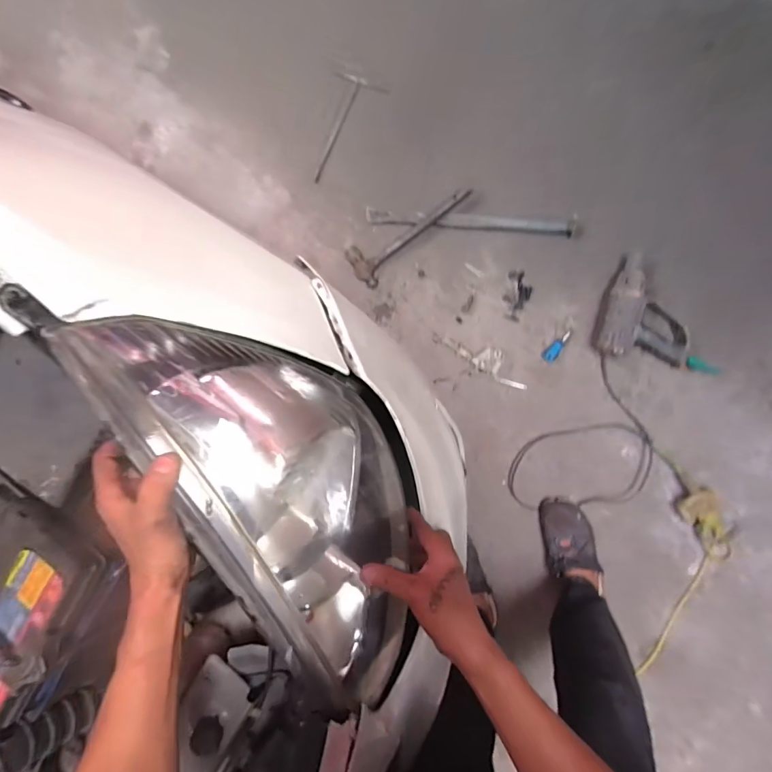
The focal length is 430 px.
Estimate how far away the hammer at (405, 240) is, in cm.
111.8
